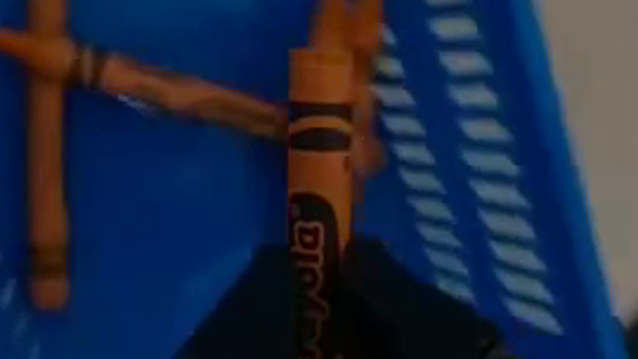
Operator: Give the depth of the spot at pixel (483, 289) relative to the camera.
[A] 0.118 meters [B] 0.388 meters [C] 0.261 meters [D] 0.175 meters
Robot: D
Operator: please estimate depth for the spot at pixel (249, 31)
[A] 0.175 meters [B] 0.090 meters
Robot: A
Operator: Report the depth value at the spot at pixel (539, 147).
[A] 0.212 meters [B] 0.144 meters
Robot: B
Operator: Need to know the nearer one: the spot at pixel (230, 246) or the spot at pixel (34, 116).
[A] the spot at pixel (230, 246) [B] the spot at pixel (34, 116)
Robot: B
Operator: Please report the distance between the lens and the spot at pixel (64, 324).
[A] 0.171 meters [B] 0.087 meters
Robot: A
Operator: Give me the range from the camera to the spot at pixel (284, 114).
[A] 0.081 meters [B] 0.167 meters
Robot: B
